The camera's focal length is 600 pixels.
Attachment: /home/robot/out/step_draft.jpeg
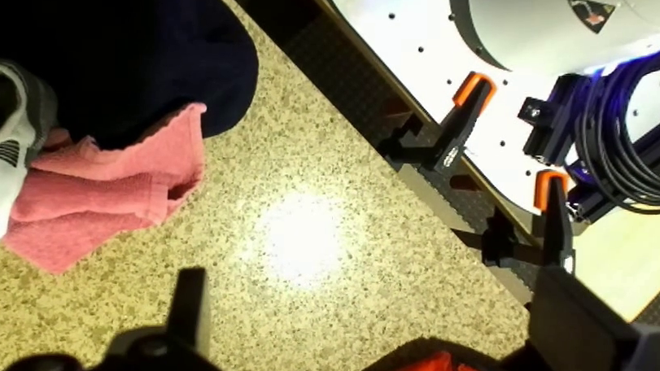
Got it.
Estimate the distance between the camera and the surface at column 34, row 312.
about 471 millimetres
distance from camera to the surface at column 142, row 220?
about 470 millimetres
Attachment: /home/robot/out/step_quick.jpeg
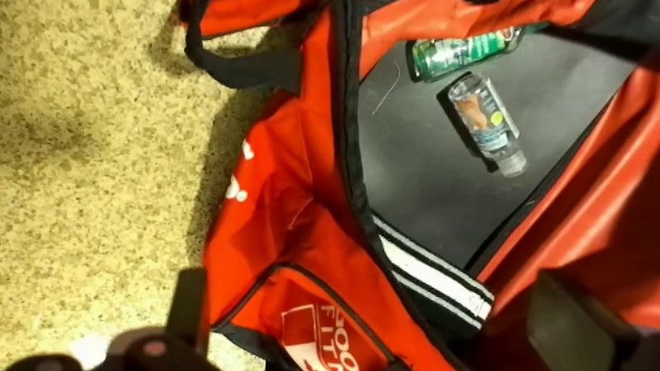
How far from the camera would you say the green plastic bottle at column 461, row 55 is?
about 511 millimetres
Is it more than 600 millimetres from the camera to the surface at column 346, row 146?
no
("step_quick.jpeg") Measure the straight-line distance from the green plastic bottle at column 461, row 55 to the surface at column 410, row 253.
about 167 millimetres
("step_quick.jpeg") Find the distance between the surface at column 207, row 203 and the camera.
about 521 millimetres
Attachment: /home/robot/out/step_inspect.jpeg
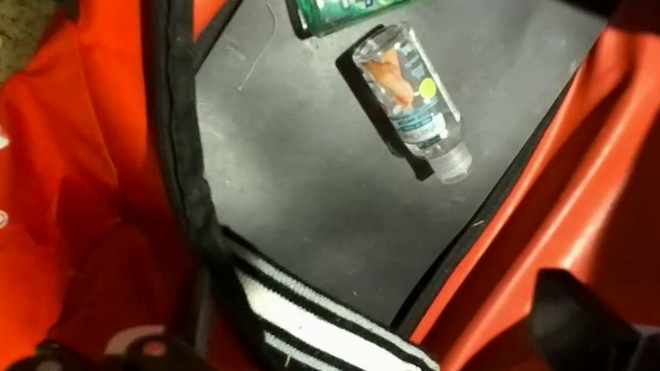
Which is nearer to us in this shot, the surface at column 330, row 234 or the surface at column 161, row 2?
the surface at column 161, row 2
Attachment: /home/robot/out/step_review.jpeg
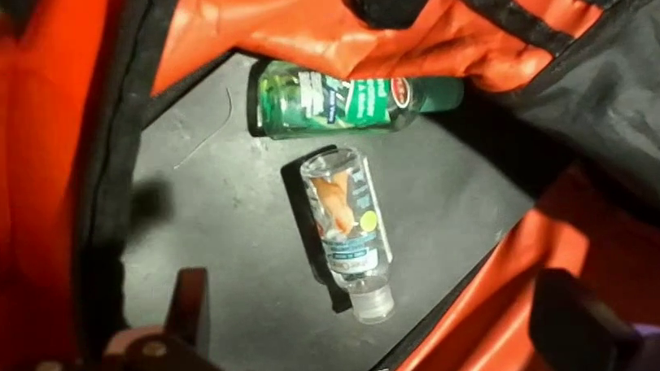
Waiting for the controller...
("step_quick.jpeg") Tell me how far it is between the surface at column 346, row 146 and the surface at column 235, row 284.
about 167 millimetres
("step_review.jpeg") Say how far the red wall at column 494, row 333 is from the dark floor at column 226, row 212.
about 194 millimetres
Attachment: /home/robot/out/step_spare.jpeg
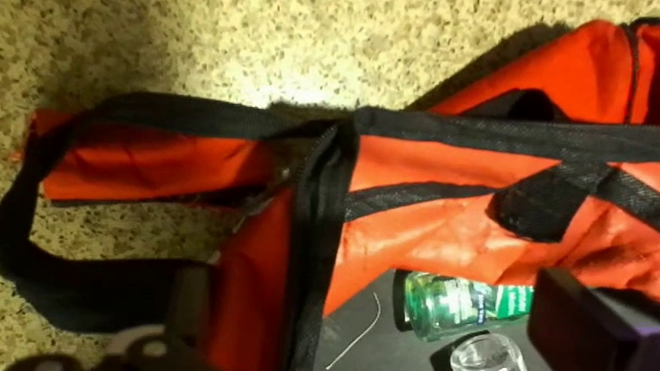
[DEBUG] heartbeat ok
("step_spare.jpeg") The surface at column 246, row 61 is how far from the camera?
about 285 millimetres
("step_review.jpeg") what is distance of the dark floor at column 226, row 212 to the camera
about 310 millimetres
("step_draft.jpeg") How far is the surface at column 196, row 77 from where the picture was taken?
about 422 millimetres
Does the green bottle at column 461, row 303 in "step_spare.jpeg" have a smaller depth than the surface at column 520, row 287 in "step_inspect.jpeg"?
yes
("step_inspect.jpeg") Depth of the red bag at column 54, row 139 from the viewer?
about 240 millimetres
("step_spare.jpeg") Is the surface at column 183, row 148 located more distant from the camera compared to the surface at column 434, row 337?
no
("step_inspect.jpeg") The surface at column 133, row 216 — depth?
about 237 millimetres
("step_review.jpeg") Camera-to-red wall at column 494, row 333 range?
about 389 millimetres
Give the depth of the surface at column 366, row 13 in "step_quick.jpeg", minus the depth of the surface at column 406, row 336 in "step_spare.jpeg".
145 millimetres
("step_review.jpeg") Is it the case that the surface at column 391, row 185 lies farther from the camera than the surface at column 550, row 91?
yes
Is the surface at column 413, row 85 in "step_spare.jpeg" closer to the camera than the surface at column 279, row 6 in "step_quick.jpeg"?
yes
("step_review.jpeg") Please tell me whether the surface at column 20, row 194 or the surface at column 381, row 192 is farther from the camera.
the surface at column 381, row 192
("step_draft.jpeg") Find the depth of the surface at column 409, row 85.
about 555 millimetres
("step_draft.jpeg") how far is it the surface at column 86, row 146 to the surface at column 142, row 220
about 102 millimetres
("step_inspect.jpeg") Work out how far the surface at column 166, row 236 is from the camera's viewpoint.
about 225 millimetres
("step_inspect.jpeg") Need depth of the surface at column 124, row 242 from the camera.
about 227 millimetres
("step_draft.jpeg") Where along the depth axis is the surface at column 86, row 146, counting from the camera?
about 384 millimetres
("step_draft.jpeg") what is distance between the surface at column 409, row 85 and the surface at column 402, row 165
about 96 millimetres
